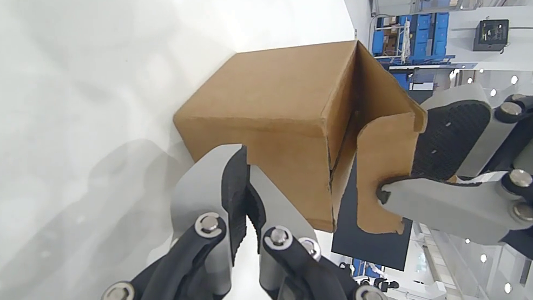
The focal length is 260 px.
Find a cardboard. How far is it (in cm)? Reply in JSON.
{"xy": [302, 107], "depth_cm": 11.6}
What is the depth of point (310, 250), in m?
0.084
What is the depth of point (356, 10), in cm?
391.1
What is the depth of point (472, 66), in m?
5.499
